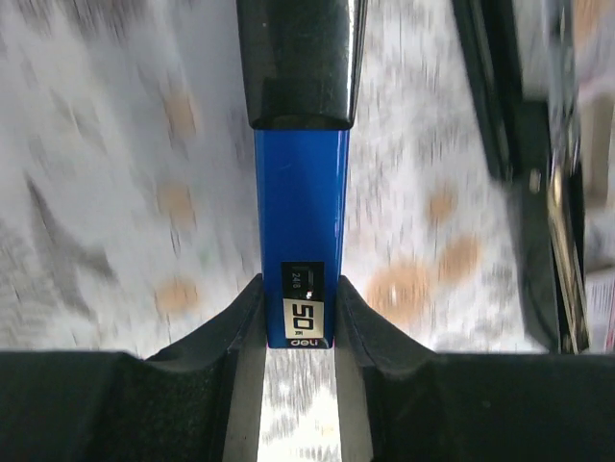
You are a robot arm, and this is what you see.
measured depth of the point at [277, 369] (millimetres) = 197
more distant: the point at [41, 55] or the point at [100, 237] = point at [100, 237]
farthest of the point at [597, 165] and the point at [171, 35] = point at [597, 165]
the point at [522, 298] depth value (millimetres) = 246
